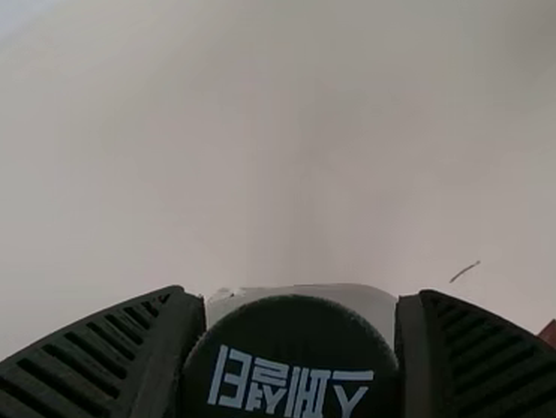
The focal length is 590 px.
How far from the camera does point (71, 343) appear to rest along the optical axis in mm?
102

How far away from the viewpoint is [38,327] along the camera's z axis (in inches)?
13.32

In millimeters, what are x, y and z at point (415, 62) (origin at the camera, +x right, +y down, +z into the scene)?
(94, -99, 396)

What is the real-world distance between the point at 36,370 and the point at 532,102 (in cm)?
36.7

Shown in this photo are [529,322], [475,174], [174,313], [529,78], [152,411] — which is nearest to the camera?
[152,411]

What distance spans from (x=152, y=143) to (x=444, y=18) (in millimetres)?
218

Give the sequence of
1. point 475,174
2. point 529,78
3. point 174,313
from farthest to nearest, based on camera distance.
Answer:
point 529,78
point 475,174
point 174,313

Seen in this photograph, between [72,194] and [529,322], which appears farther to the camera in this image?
[72,194]

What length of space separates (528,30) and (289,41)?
0.168 metres

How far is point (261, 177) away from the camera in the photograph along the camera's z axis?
368 millimetres

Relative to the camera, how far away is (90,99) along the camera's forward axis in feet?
1.292

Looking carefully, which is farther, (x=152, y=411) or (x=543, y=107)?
(x=543, y=107)

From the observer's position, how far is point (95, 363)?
9.8 cm

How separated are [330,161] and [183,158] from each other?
91mm

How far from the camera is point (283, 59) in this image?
0.401 meters

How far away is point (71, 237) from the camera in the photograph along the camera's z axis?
1.175 ft

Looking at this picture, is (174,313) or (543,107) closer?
(174,313)

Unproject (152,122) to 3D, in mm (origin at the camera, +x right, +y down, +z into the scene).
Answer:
(-79, -54, 386)

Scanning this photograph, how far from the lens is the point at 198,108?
1.274 feet

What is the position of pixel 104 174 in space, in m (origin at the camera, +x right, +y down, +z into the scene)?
(-0.105, -0.020, 0.373)

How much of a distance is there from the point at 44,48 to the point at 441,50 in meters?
0.265

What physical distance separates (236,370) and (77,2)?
38.7 cm

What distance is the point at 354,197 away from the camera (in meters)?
0.361
